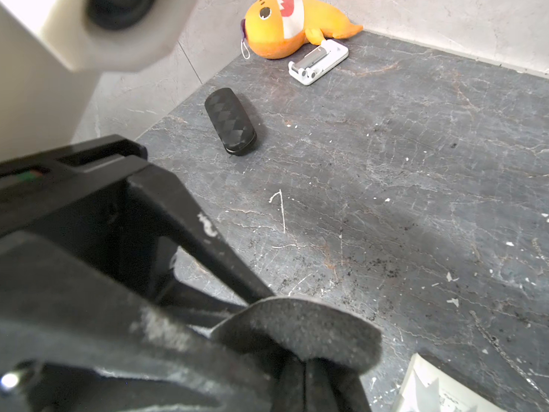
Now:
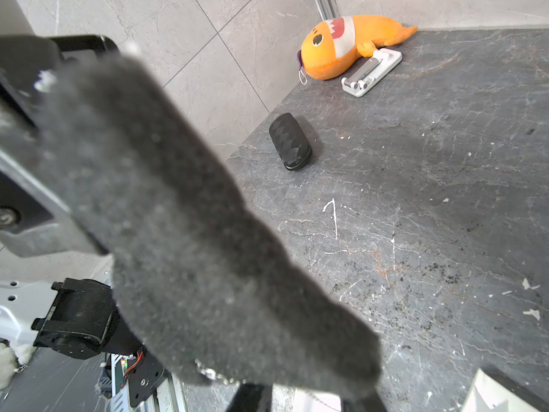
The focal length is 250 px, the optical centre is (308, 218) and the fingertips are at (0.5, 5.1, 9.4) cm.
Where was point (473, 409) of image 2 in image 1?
[413, 390]
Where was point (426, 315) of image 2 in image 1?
[370, 308]
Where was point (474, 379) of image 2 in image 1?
[411, 362]
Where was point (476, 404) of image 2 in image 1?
[415, 384]
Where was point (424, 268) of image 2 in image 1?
[369, 263]
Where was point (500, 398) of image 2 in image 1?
[433, 377]
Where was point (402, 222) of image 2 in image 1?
[349, 218]
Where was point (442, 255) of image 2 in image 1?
[384, 251]
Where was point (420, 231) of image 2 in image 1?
[365, 228]
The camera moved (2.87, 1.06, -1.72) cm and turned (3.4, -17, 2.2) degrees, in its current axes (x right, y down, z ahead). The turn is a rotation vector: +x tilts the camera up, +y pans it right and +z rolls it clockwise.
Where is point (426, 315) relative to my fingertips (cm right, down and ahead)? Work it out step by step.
Same point in image 1: (370, 308)
Lens distortion: small
Corrected for the turn = (370, 308) rotated by (-3.4, 17, -2.2) degrees = (465, 334)
Parallax in x = 465 - 426 = 39 px
Pixels from centre = 465 - 308 = 157 px
Depth = (focal length × move right - pixels from centre × move ahead) / parallax = (250 × 2.87 - 157 × (-1.72)) / 39 = (717.5 - (-270.04)) / 39 = 987.54 / 39 = 25.3 cm
Right of the camera ≈ 12.0 cm
Down from the camera ≈ 9.3 cm
Offset = (right, down, depth) - fingertips = (12.0, 9.3, 25.3) - (0.5, 5.1, 9.4) = (11.5, 4.2, 15.9) cm
Between the fingers? no
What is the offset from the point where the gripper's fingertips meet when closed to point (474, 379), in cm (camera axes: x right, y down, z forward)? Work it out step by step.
Same point in image 1: (411, 362)
Lens distortion: small
Corrected for the turn = (411, 362) rotated by (-3.4, 17, -2.2) degrees = (529, 409)
Parallax in x = 529 - 474 = 55 px
Pixels from centre = 529 - 308 = 221 px
Depth = (focal length × move right - pixels from centre × move ahead) / parallax = (250 × 2.87 - 221 × (-1.72)) / 55 = (717.5 - (-380.12)) / 55 = 1097.62 / 55 = 20.0 cm
Right of the camera ≈ 13.4 cm
Down from the camera ≈ 12.1 cm
Offset = (right, down, depth) - fingertips = (13.4, 12.1, 20.0) - (0.5, 5.1, 9.4) = (12.9, 7.0, 10.6) cm
Between the fingers? no
